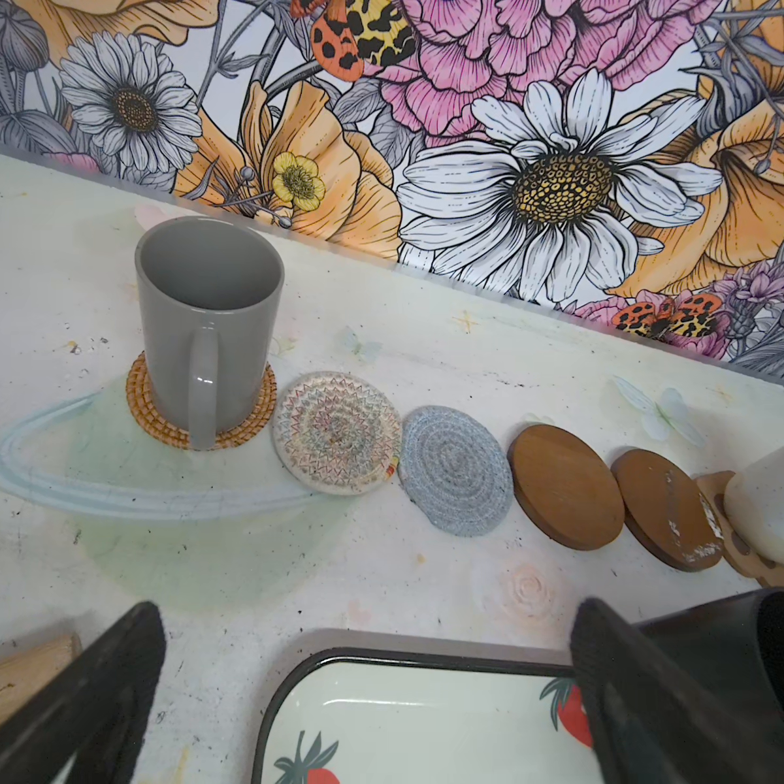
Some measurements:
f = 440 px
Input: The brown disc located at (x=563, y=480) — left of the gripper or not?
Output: nope
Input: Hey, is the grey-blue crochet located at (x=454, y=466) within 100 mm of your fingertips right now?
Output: nope
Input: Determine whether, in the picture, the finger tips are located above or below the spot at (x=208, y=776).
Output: above
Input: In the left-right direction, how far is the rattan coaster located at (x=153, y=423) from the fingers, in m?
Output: 0.148 m left
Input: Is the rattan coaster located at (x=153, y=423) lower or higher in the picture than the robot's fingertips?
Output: higher
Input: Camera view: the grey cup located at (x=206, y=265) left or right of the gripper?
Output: left
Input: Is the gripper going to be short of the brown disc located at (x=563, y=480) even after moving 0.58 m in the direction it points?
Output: nope
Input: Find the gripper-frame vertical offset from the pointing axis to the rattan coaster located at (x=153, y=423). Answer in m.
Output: 0.076 m down
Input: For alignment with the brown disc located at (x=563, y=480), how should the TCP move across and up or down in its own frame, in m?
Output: 0.173 m right; 0.161 m down
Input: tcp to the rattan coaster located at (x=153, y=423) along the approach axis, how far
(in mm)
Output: approximately 202 mm
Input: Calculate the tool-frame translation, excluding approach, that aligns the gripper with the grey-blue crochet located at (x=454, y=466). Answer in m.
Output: 0.072 m right; 0.137 m down
